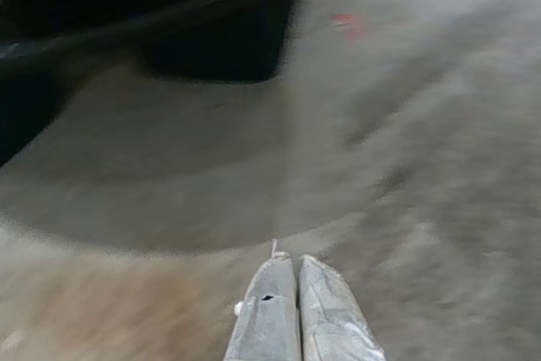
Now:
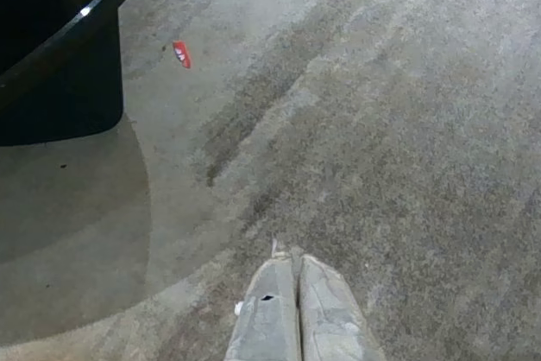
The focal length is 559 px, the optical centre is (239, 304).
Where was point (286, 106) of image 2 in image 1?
[438, 92]
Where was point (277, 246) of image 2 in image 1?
[407, 217]
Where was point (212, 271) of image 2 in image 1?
[338, 229]
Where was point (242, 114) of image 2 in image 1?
[394, 91]
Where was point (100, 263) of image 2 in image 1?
[236, 200]
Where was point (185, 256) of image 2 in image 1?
[317, 209]
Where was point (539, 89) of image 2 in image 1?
out of view
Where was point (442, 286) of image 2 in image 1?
out of view
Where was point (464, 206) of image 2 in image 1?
out of view
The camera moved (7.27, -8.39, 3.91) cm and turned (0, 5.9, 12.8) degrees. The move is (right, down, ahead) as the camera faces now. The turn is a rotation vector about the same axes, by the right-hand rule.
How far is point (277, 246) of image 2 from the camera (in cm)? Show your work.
In image 1: (407, 217)
Lens distortion: small
With the camera's turn undone = (407, 217) rotated by (0, -5.9, -12.8) degrees = (324, 191)
Parallax in y = 191 - 246 = -55 px
Pixels from centre = 191 - 304 = -113 px
Depth = (focal length × move down - pixels from centre × move ahead) / parallax = (559 × (-8.39) - (-113) × 3.91) / (-55) = (-4690.01 - (-441.83)) / (-55) = -4248.18 / (-55) = 77.2 cm
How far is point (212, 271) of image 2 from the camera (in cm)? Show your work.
In image 1: (338, 229)
Lens distortion: small
With the camera's turn undone = (338, 229) rotated by (0, -5.9, -12.8) degrees = (261, 216)
Parallax in y = 216 - 271 = -55 px
Pixels from centre = 216 - 304 = -88 px
Depth = (focal length × move down - pixels from centre × move ahead) / parallax = (559 × (-8.39) - (-88) × 3.91) / (-55) = (-4690.01 - (-344.08)) / (-55) = -4345.93 / (-55) = 79.0 cm
